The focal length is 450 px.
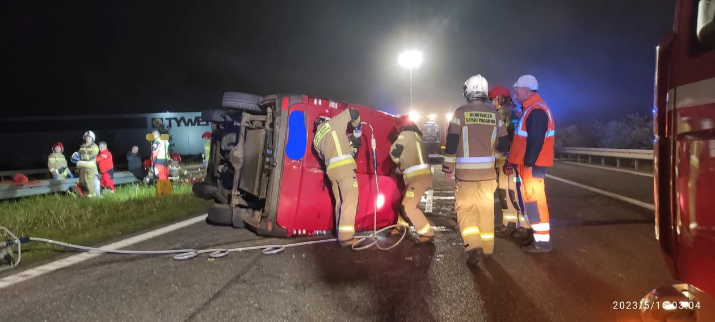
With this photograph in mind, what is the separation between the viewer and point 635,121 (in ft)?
70.9

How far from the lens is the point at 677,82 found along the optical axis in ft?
6.20

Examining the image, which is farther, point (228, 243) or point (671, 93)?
point (228, 243)

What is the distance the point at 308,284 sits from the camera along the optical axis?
3668 mm

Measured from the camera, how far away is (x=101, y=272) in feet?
13.2

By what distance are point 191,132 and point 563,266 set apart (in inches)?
1264

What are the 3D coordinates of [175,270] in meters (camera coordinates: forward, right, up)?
(4.07, -1.65, -1.00)

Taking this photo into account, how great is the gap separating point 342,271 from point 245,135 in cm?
255

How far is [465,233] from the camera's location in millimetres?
4297

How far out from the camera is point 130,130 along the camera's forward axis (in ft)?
112

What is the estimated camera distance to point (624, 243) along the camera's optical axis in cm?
473

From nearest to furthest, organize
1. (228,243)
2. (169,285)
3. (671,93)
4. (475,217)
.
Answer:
(671,93) < (169,285) < (475,217) < (228,243)

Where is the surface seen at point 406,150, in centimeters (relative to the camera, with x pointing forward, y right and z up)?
(530, 58, 13)

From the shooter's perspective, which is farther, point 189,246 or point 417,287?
point 189,246

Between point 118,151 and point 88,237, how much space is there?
31.4 m

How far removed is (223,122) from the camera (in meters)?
6.83

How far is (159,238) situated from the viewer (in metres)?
5.51

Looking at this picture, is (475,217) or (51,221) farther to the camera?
(51,221)

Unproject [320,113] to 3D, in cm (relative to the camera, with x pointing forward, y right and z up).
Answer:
(520, -43, 55)

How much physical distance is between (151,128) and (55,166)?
2264 cm

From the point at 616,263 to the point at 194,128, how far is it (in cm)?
3227

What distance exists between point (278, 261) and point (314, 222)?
1.05 m

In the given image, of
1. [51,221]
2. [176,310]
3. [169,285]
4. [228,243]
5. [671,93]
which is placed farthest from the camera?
[51,221]
